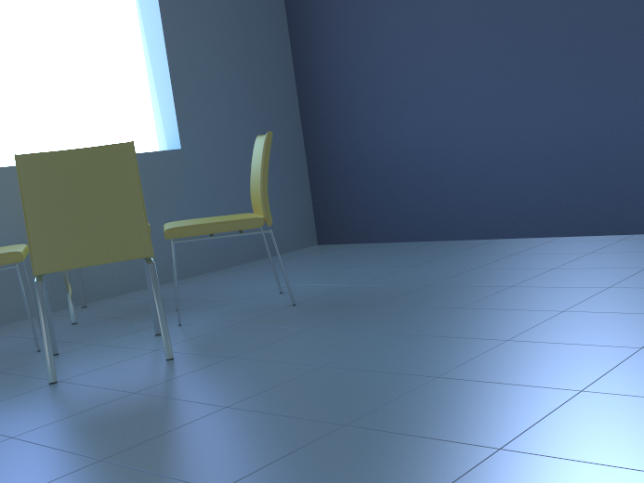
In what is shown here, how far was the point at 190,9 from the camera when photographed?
15.4 ft

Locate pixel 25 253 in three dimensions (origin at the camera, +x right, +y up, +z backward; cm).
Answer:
(-113, -4, -322)

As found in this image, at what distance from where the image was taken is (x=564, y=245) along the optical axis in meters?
3.91

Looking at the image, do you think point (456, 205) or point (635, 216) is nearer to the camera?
point (635, 216)

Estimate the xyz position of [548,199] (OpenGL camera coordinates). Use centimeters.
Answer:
(118, 22, -422)

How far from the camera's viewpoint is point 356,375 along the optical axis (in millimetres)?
2163

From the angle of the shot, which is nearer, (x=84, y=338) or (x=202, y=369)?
(x=202, y=369)

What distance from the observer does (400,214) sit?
4.90 metres

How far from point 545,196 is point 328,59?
5.44 ft

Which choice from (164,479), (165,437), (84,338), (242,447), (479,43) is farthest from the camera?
(479,43)

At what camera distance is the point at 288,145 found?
17.2ft

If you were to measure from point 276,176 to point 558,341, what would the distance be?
3156 mm

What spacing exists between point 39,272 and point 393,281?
1.53 metres

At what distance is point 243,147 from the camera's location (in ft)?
16.3

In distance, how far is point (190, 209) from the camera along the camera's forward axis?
15.3 ft

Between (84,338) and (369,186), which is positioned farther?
(369,186)

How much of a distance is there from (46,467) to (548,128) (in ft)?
10.2

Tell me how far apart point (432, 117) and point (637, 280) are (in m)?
2.01

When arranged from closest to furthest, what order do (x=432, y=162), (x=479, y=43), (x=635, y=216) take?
(x=635, y=216) < (x=479, y=43) < (x=432, y=162)

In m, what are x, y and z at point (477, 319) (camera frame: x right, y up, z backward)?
(0.49, -0.25, -2.60)

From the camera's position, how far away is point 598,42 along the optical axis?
391 centimetres

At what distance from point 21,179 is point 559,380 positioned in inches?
65.1

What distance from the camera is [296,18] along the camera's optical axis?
5.19 metres
